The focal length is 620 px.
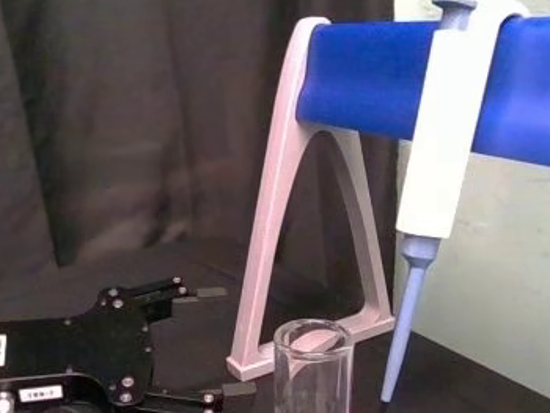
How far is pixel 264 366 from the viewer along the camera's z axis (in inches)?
20.07

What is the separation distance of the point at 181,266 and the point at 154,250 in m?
0.066

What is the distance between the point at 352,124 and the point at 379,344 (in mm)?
234

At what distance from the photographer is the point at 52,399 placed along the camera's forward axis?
311 mm

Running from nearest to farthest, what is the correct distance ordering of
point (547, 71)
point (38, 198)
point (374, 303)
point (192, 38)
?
point (547, 71) < point (374, 303) < point (38, 198) < point (192, 38)

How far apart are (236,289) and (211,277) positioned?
48 millimetres

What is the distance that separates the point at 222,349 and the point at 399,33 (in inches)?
12.15

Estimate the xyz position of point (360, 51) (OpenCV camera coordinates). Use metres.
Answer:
(0.055, -0.100, 0.415)

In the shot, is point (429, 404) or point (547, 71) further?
point (429, 404)

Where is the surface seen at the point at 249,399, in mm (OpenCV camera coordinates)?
(-14, 106, 332)

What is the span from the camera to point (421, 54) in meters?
0.369

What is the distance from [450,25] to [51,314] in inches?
19.40

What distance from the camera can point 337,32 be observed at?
17.26 inches

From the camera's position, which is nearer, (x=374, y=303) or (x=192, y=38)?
(x=374, y=303)

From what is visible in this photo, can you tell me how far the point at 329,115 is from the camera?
43.7 centimetres

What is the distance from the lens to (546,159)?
29.6cm

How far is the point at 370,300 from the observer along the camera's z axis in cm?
59.1

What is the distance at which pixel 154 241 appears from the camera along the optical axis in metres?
0.814

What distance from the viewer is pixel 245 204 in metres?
0.853

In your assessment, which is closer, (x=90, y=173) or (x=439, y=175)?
(x=439, y=175)

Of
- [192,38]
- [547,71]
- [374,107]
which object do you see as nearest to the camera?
[547,71]

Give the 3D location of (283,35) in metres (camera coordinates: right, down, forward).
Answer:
(0.010, -0.217, 0.814)

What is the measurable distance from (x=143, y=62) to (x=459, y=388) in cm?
51.1
